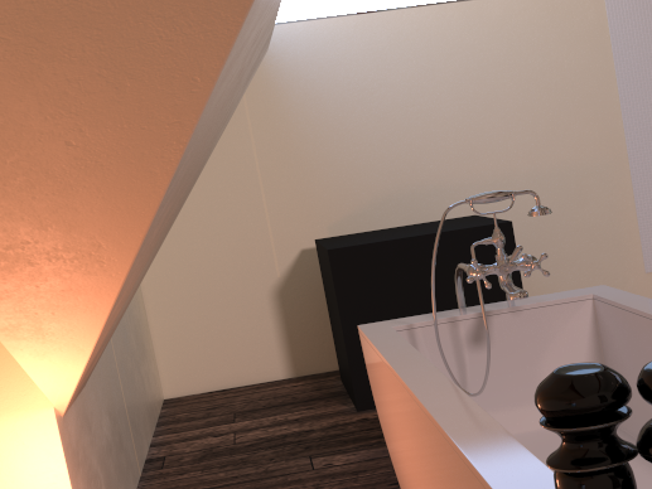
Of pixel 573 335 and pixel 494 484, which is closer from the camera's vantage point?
pixel 494 484

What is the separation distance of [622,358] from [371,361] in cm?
72

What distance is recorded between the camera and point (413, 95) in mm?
6184

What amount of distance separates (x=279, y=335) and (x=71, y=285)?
380 centimetres

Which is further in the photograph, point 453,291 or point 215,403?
point 215,403

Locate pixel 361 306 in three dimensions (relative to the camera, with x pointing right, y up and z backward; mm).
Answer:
(163, -286, -5110)

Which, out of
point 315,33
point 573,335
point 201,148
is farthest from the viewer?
point 315,33

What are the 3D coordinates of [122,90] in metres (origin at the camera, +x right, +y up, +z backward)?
(-0.32, 0.25, -1.82)

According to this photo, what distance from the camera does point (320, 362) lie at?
625 cm

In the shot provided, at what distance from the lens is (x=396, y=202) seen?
621 cm

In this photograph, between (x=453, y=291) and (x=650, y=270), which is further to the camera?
(x=650, y=270)

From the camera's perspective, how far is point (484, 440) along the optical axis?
1.90 m

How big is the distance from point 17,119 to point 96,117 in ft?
0.41

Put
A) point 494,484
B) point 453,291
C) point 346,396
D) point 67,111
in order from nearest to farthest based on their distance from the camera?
point 494,484 → point 67,111 → point 453,291 → point 346,396

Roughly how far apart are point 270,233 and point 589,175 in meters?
1.84

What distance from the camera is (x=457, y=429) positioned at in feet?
6.60

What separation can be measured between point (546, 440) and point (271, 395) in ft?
9.42

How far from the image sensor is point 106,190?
82.8 inches

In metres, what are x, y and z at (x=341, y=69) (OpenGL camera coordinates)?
(0.09, 0.95, -6.14)

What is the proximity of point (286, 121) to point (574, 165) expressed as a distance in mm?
1641

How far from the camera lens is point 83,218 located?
2.19 m

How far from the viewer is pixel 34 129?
188 centimetres

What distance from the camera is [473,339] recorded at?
331 cm
